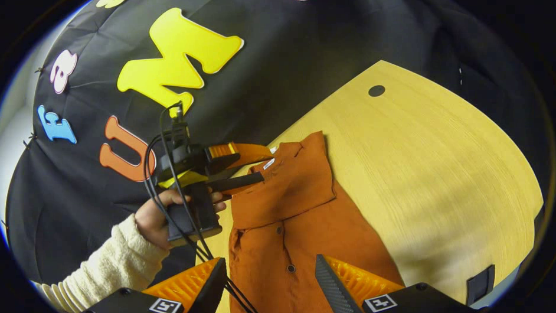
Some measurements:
Operator: Need to know if pixel <354, 77> is further from the camera than pixel <420, 95>.
Robot: Yep
Operator: Camera-to-pixel <184, 248> range?
Robot: Approx. 812 millimetres
Operator: What distance separates pixel <117, 183> from the camera?
Robot: Approx. 652 millimetres
Operator: Relative to the camera, is pixel <115, 139> nearer than pixel <380, 192>?
Robot: Nope
